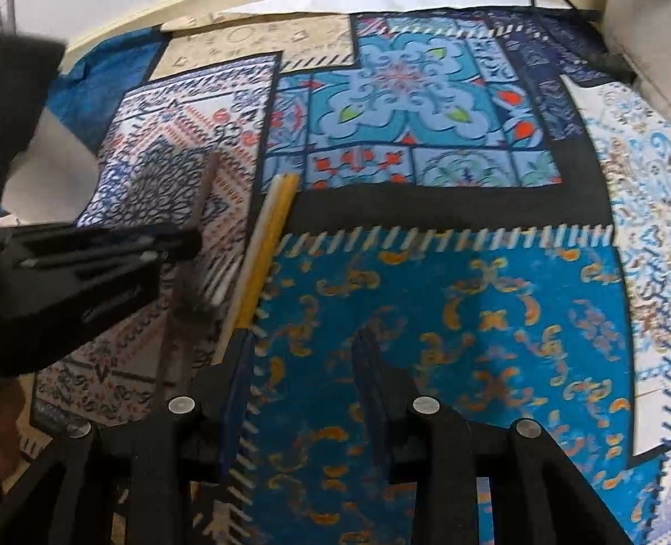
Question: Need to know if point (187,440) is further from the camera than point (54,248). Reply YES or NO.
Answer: NO

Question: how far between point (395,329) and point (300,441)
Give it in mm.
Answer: 73

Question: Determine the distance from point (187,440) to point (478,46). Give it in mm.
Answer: 323

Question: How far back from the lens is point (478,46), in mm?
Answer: 232

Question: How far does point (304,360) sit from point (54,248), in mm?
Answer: 140

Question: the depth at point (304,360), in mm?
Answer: 169

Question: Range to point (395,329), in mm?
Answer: 168

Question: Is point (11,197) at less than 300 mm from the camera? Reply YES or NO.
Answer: YES

